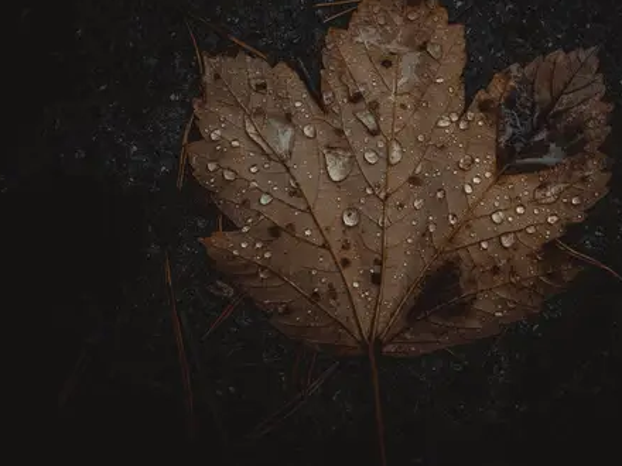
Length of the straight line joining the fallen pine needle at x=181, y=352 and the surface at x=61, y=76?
About 9.3 cm.
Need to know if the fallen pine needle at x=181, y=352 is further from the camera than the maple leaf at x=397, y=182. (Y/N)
Y.
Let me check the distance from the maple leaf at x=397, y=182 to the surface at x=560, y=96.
About 5.1 cm.
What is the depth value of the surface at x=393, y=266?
About 21.2 cm.
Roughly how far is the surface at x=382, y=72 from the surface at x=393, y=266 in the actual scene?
About 5.0 cm.
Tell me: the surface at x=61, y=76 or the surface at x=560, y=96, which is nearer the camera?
The surface at x=560, y=96.
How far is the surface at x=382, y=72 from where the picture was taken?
About 20.5 cm.
